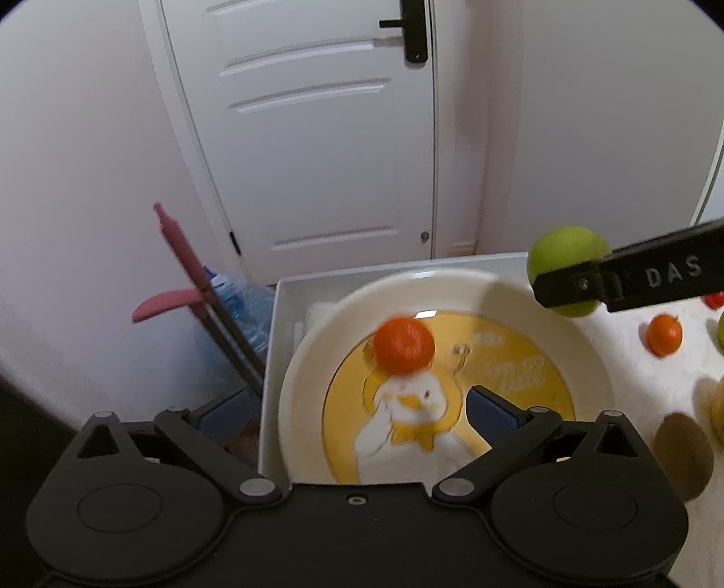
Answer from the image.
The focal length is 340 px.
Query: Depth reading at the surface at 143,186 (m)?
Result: Along the camera's viewing axis, the surface at 143,186 is 0.706 meters out.
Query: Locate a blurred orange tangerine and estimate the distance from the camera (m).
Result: 404,346, 0.198 meters
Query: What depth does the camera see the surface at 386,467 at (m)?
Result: From the lens, the surface at 386,467 is about 0.177 meters away.
